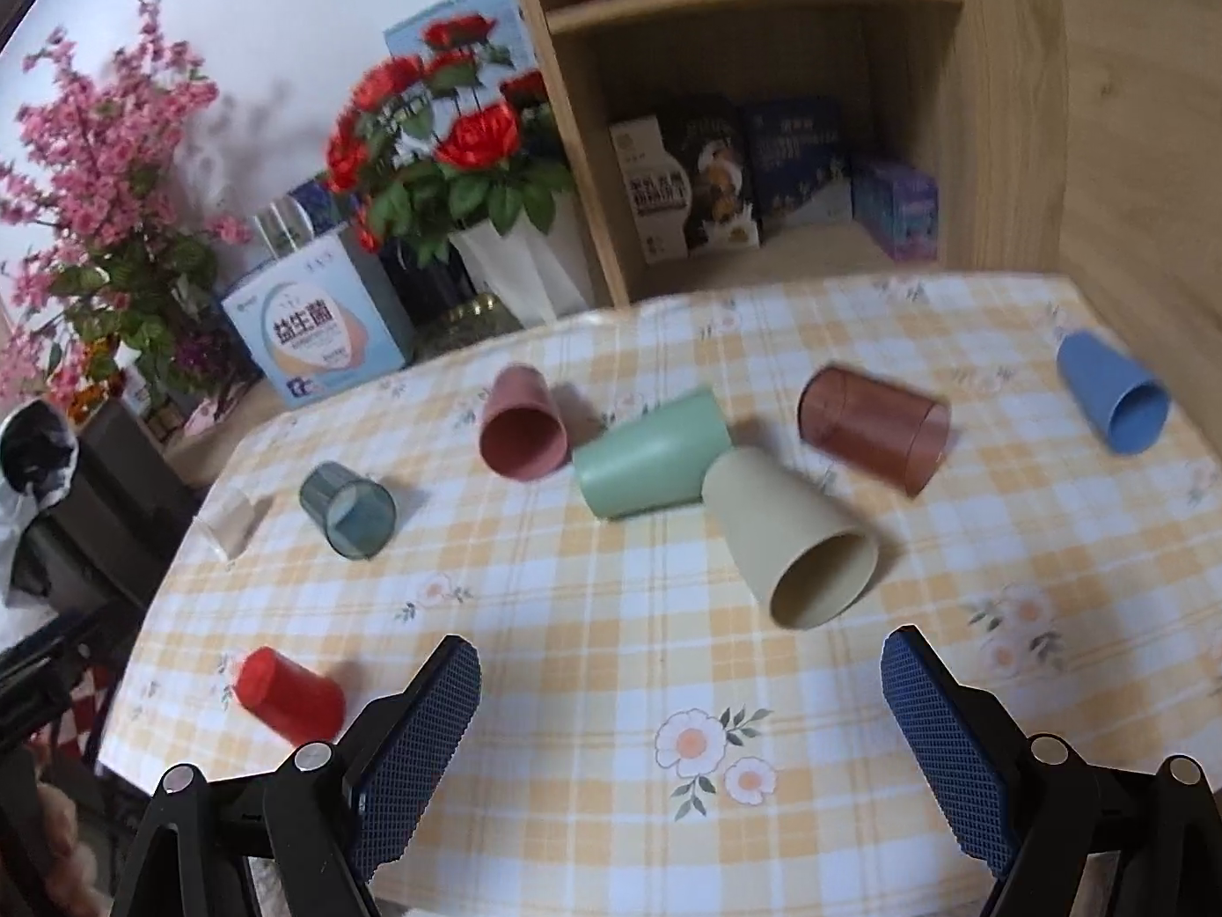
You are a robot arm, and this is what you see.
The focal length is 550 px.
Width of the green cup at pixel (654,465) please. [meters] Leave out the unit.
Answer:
0.067
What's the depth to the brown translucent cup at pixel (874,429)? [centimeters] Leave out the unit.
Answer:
33.1
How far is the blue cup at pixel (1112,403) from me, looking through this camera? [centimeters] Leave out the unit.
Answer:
30.4
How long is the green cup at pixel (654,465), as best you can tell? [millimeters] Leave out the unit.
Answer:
105
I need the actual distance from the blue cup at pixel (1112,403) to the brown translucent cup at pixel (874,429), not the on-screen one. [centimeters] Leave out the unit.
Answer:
20.2
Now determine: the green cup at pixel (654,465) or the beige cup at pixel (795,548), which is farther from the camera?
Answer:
green cup
